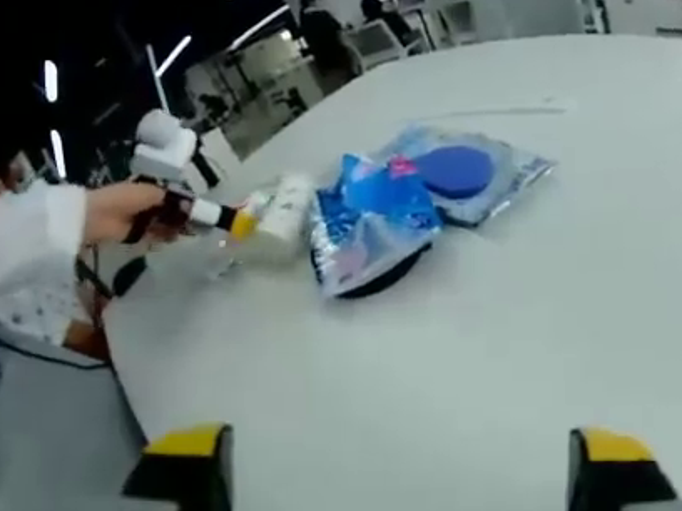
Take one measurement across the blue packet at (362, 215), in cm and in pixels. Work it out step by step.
True size ≈ 11.5 cm
Edges: (310, 247), (422, 180)
Size in the image = √((422 − 310)² + (247 − 180)²) = 131 px
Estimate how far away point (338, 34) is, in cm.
287.0
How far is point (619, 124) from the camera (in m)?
0.324
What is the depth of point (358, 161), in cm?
32.5
